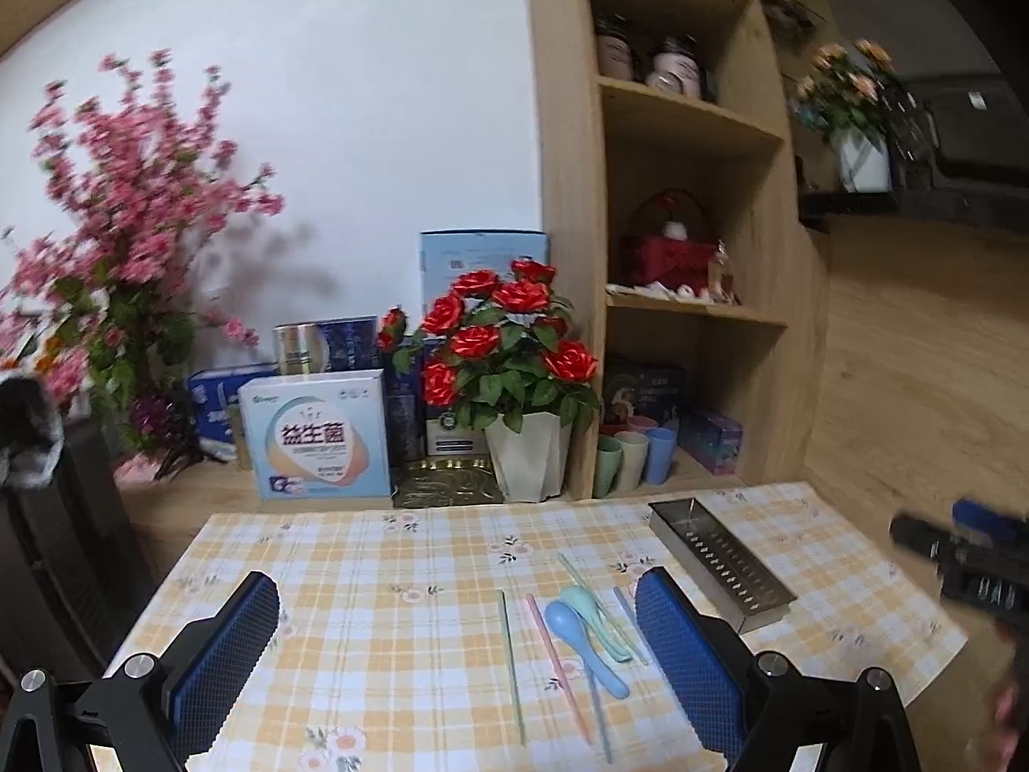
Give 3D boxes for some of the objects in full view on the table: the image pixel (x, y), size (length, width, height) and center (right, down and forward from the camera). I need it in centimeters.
blue plastic spoon: [560, 618]; [13.7, 2.6, 2.4]; [8.7, 27.6, 40.8] cm
green plastic spoon: [578, 598]; [11.8, 2.8, 1.7]; [10.1, 26.8, 45.4] cm

